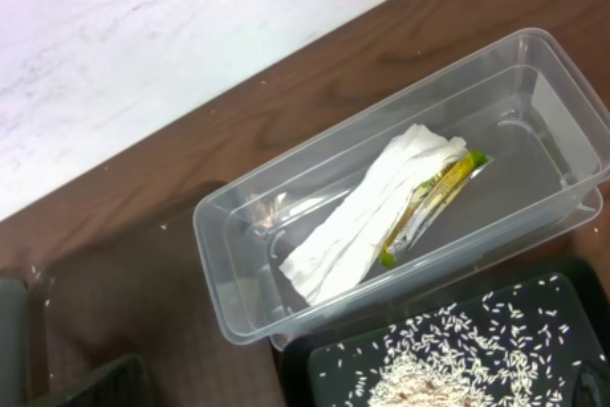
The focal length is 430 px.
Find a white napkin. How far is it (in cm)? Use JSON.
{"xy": [325, 267], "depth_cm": 40.8}
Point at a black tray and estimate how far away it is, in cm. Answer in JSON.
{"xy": [573, 293], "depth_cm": 35.6}
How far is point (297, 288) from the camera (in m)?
0.420
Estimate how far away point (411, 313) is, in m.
0.391
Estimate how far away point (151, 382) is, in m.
0.453
